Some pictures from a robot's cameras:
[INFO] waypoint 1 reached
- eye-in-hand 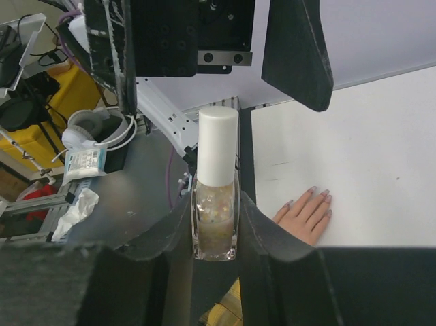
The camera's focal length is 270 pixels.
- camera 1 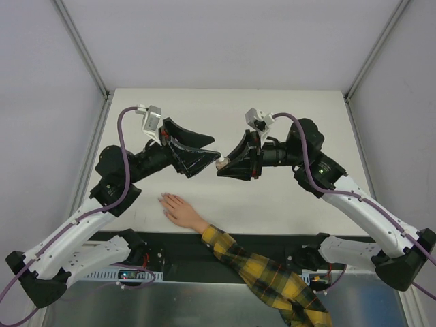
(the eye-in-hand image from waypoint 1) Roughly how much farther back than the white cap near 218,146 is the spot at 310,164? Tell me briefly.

Something like 0.471 m.

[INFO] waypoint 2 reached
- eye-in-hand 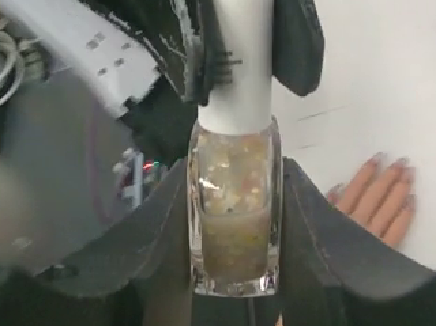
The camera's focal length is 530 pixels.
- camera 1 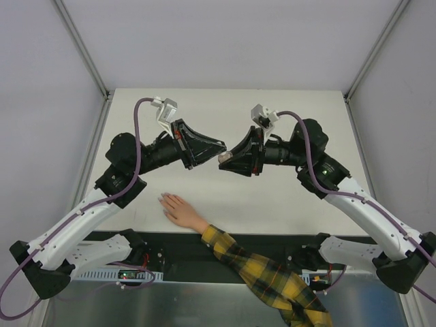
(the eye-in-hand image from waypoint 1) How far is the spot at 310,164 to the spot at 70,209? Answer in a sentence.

That's roughly 0.619 m.

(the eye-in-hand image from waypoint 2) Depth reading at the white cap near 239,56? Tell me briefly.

Approximately 0.104 m.

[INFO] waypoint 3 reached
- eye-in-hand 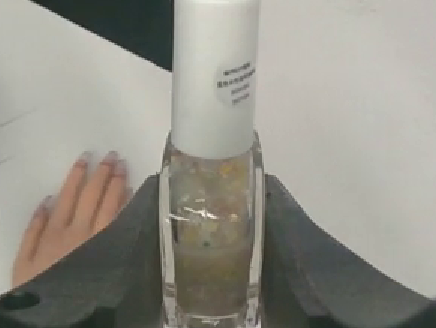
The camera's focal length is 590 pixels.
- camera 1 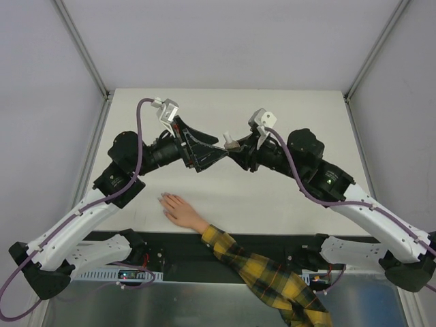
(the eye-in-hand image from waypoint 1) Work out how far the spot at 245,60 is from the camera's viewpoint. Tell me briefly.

Somewhere near 0.177 m.

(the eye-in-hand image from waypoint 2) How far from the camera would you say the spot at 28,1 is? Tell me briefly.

0.463 m or so.

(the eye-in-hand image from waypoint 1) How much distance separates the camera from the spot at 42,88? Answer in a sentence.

I'd say 2.368 m.

